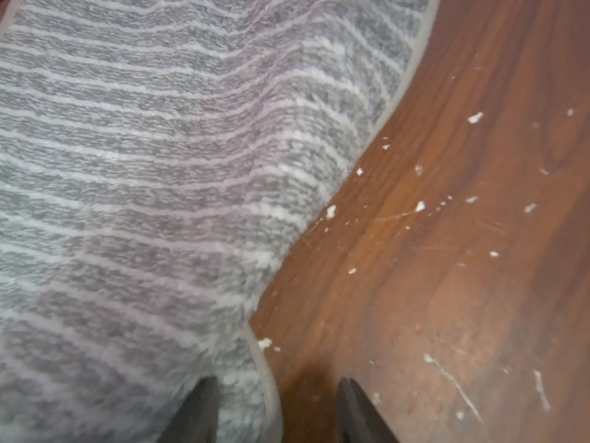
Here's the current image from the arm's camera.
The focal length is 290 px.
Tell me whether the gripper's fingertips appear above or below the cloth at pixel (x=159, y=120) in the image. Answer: The gripper's fingertips appear below the cloth at pixel (x=159, y=120) in the image.
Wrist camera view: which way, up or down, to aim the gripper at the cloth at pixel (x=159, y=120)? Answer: Looks like up.
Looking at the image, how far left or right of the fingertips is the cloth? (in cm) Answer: I'd say 5.5 cm to the left.
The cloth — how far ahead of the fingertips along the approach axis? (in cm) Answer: Estimated 7.9 cm.
